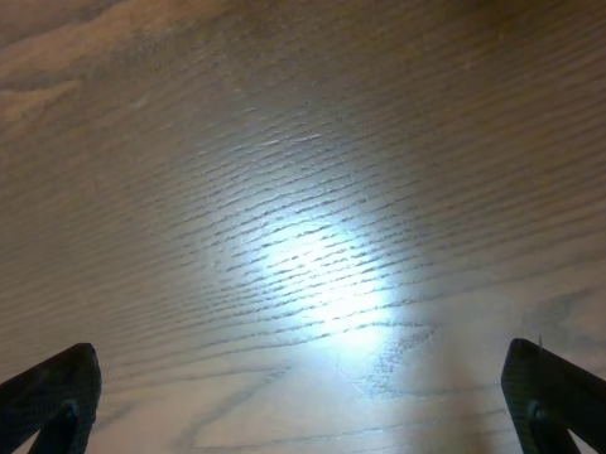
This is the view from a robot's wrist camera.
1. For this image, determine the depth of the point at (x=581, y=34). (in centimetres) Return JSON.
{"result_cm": 15.8}
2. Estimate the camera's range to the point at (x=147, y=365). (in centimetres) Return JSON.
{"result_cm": 24.8}
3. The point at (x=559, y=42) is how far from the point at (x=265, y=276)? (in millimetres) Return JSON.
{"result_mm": 165}
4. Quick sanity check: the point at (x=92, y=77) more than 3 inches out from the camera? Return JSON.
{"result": true}
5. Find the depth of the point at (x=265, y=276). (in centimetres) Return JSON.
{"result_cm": 21.5}
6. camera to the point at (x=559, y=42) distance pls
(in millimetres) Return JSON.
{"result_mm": 160}
